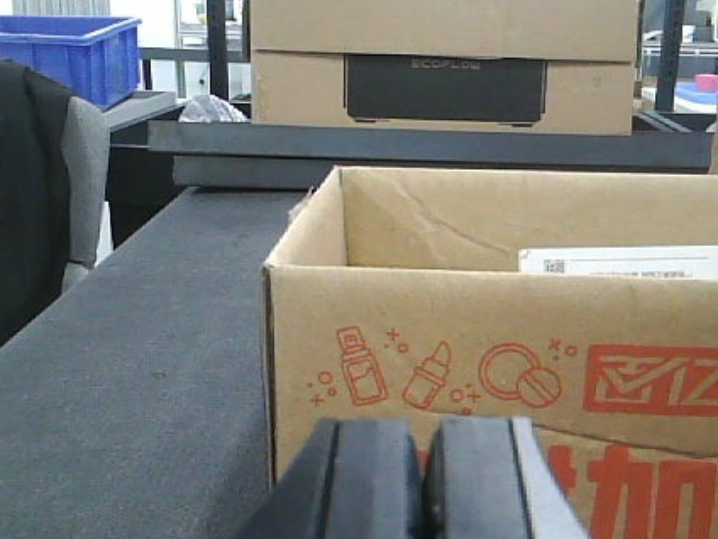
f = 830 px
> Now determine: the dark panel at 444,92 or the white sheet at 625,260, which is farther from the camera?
I think the dark panel.
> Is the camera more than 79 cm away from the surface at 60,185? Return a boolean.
true
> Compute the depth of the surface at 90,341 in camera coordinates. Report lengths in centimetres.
62.0 cm from the camera.
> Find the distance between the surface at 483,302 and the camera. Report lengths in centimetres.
Around 25.6 cm.
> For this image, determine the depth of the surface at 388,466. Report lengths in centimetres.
Maybe 9.0 cm.
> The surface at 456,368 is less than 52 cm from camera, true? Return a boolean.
true
